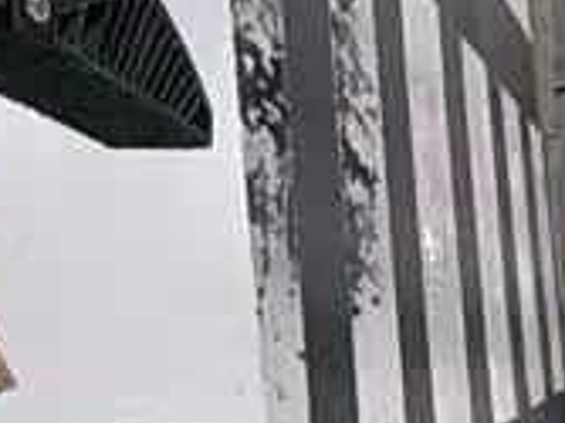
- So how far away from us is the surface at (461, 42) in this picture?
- 4.174 m
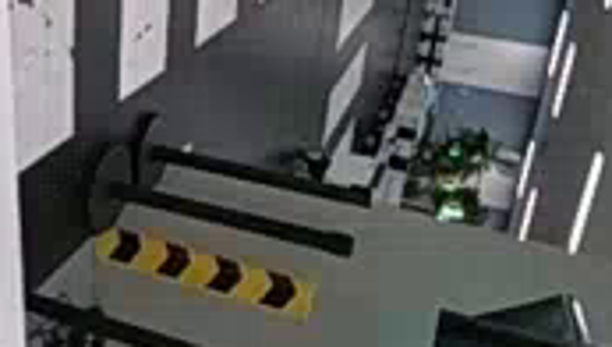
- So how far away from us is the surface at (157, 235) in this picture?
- 2.788 m
